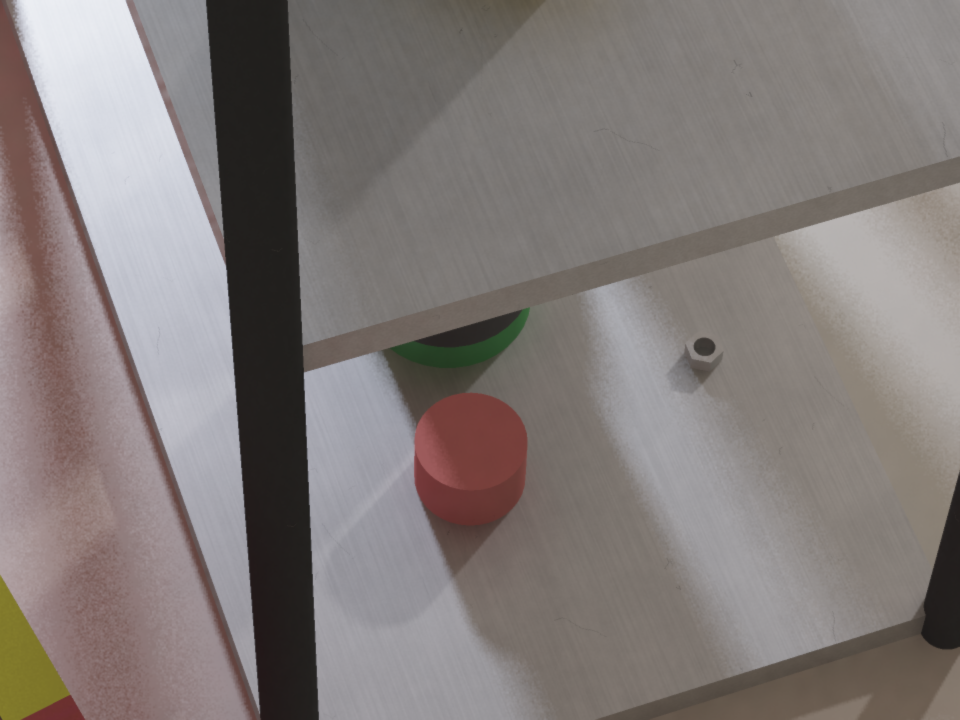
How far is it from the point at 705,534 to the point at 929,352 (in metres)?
0.13

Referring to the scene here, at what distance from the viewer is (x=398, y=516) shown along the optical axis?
4.290 ft

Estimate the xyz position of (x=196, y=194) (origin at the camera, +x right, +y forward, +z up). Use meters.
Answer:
(-0.111, 1.382, 0.065)

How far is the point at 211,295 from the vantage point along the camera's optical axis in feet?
4.45

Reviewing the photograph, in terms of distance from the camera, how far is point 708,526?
1308 millimetres

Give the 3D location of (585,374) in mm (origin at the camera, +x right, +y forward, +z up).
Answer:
(40, 1342, -6)

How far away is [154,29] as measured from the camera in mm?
1042

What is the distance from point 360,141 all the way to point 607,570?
0.32m

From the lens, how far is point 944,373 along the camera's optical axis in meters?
1.36

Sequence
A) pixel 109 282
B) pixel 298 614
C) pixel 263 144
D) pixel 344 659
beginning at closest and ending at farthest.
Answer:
pixel 263 144 < pixel 298 614 < pixel 344 659 < pixel 109 282

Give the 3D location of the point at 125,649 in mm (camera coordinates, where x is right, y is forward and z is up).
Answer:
(-130, 1293, -106)

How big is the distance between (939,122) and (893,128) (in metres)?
0.01

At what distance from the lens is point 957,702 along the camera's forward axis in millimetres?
1288

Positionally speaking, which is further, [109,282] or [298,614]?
[109,282]

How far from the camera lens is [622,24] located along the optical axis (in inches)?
41.18

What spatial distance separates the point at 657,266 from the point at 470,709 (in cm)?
29.8

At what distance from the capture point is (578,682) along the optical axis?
1273 mm

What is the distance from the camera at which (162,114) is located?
140.2 cm

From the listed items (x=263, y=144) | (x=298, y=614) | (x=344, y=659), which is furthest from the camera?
(x=344, y=659)

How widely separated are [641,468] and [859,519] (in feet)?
0.27

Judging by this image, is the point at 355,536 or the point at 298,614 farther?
the point at 355,536

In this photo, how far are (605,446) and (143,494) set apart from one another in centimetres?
17.5

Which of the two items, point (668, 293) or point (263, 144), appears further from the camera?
point (668, 293)
